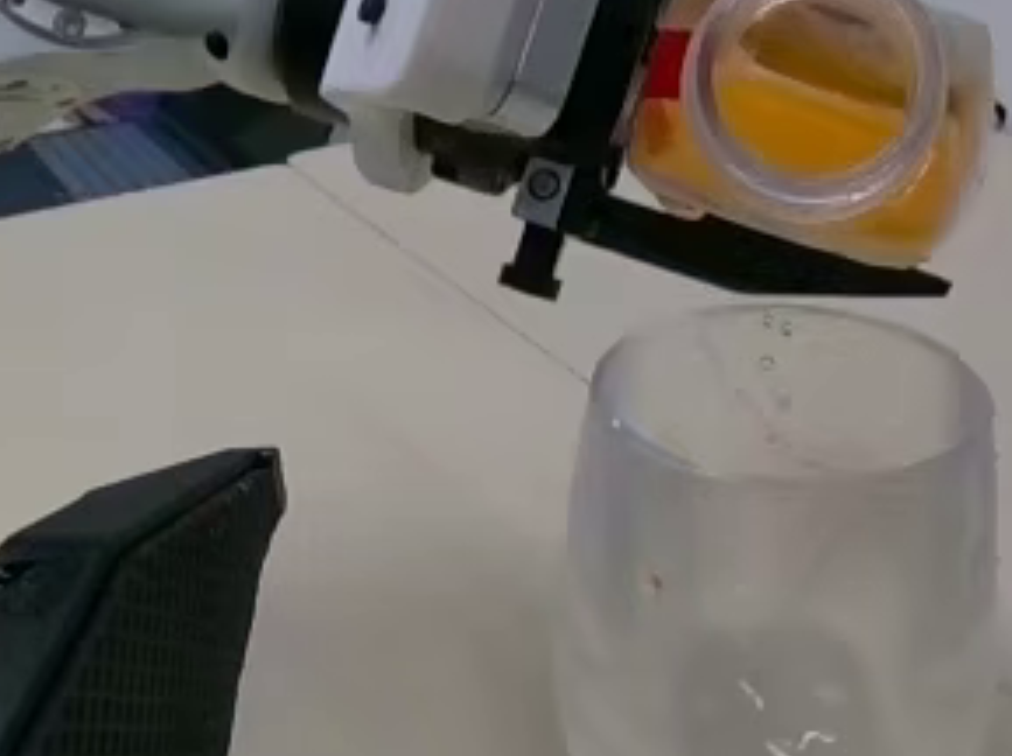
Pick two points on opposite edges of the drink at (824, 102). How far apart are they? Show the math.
Real size ≈ 5.8 cm
Opposite edges: (652, 53), (982, 148)
Apparent size = √((982 - 652)² + (148 - 53)²) = 343 px
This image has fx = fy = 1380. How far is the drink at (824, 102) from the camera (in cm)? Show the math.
Depth = focal length · real size / apparent size = 1380 · 5.8 / 343 = 23.3 cm
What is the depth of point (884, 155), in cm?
22.6
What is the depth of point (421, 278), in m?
0.65
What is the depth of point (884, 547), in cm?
19.3
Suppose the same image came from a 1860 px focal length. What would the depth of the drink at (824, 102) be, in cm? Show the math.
Depth = focal length · real size / apparent size = 1860 · 5.8 / 343 = 31.5 cm
